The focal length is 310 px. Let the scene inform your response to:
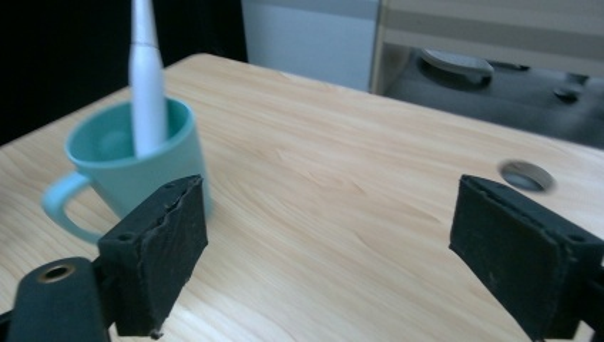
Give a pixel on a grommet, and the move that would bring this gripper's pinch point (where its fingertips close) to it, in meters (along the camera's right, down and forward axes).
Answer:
(524, 174), offset (0.221, -0.003, 0.203)

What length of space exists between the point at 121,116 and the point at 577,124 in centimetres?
183.4

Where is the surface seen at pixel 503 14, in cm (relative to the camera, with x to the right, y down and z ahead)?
(72.2, -55.6, 109.7)

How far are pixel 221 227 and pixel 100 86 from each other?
1.42 meters

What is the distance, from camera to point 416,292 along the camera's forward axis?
0.23 meters

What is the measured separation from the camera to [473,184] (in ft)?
0.28

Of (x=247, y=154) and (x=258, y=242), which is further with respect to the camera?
(x=247, y=154)

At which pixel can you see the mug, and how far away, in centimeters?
(124,171), 20.7 centimeters

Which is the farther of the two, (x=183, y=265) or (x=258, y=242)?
(x=258, y=242)

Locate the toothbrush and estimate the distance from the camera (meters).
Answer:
(147, 86), 0.230 meters

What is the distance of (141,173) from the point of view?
0.699ft

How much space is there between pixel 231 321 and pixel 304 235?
88 mm

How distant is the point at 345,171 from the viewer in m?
0.33

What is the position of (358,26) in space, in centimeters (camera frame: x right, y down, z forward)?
(25.0, -63.6, 136.1)

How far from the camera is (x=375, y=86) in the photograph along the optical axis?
4.964ft

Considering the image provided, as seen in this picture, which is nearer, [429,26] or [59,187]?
[59,187]

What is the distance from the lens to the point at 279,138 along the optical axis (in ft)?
1.23

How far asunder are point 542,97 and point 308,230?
1859 millimetres

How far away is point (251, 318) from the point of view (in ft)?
0.72

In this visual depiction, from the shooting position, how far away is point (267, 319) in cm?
21.7
